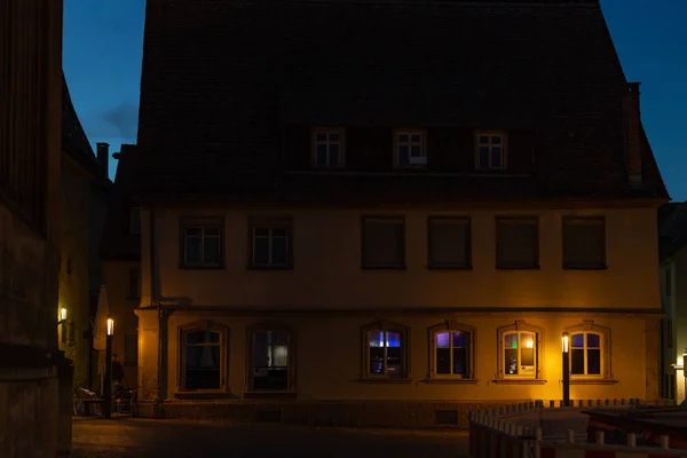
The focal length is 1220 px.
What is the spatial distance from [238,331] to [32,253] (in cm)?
2257

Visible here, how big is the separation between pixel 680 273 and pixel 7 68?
44.2 metres

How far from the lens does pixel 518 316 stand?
34.6 meters

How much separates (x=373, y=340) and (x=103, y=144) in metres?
30.8

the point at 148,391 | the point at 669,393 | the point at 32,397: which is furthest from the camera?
the point at 669,393

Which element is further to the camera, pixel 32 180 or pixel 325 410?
pixel 325 410

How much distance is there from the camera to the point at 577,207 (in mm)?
34812

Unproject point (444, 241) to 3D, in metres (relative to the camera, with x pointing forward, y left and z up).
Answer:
(34.66, -2.88, -0.34)

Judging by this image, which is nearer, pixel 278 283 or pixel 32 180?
pixel 32 180

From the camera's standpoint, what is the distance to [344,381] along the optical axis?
112 feet

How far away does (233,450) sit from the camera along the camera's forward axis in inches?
931

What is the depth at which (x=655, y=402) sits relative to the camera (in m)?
29.2

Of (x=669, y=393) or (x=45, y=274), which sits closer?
(x=45, y=274)

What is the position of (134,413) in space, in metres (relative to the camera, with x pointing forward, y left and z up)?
(33.69, 5.77, -5.10)

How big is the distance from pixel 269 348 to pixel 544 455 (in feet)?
68.7

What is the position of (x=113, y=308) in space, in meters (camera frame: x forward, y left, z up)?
(48.25, 9.08, -3.15)

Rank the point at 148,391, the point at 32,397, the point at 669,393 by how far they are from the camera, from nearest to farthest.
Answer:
the point at 32,397
the point at 148,391
the point at 669,393

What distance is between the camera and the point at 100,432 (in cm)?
2669

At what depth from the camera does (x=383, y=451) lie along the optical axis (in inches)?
958

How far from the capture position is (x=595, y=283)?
114ft

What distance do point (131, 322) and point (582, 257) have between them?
2096cm

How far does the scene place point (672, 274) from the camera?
52219 mm

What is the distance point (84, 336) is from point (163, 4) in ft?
41.7
